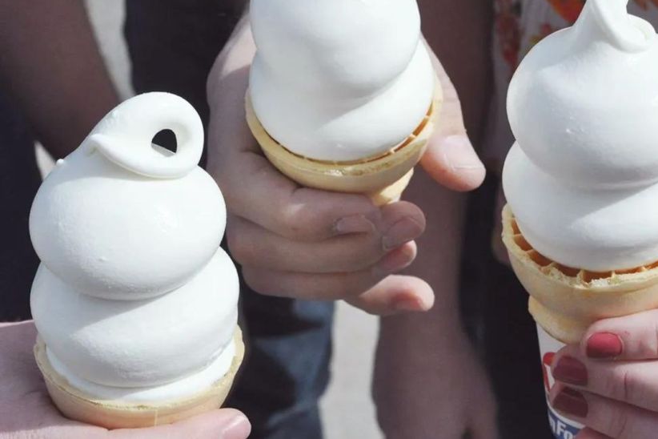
How far away from the viewer does the waffle cone located at (127, 409) sit?
Options: 65.5 in | 17.1 in | 128.2 in | 33.5 in
Answer: 17.1 in
